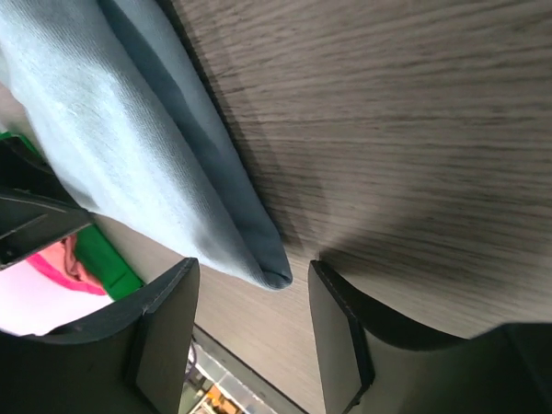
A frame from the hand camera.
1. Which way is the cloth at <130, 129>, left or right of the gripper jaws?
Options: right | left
left
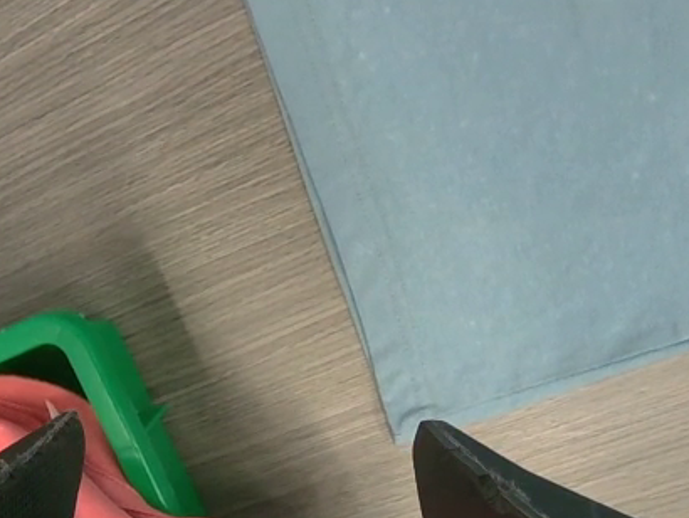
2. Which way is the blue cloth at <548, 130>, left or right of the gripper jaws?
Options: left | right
right
